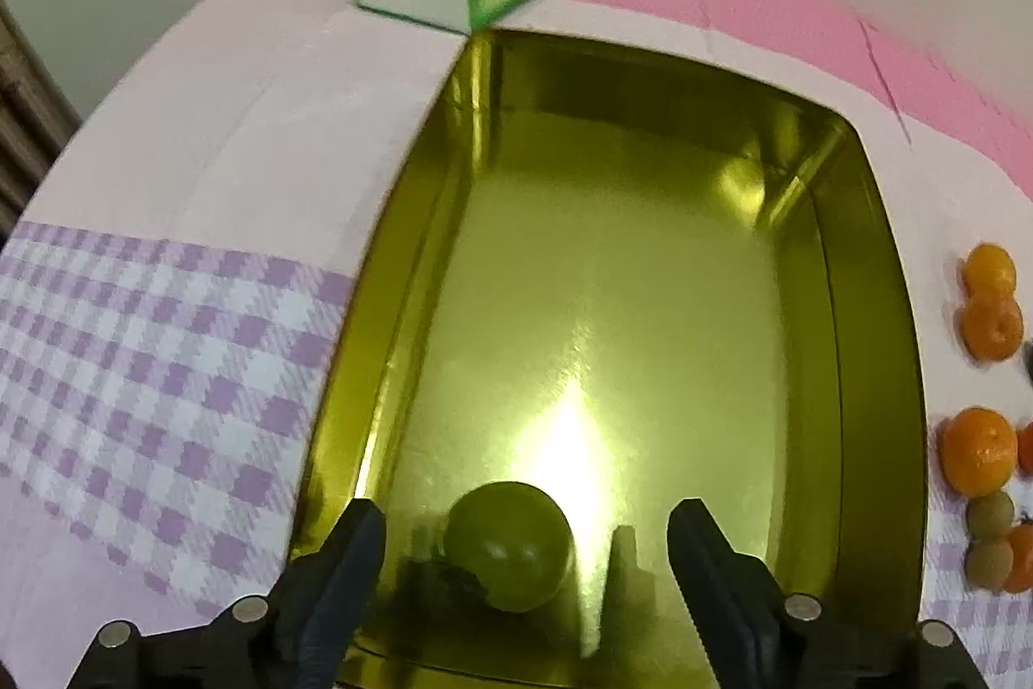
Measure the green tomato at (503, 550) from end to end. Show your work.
Physical size ≈ 2.9 cm
Endpoints: (475, 578), (554, 502)
Size in pixels = √((554 - 475)² + (578 - 502)²) = 110 px
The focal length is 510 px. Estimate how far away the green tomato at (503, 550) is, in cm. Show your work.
Distance from the camera = focal length · physical size / size in pixels = 510 · 2.9 / 110 = 13.4 cm
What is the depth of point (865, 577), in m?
0.134
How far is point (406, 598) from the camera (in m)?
0.144
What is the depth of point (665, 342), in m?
0.179
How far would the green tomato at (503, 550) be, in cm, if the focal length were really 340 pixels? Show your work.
Distance from the camera = focal length · physical size / size in pixels = 340 · 2.9 / 110 = 9.0 cm
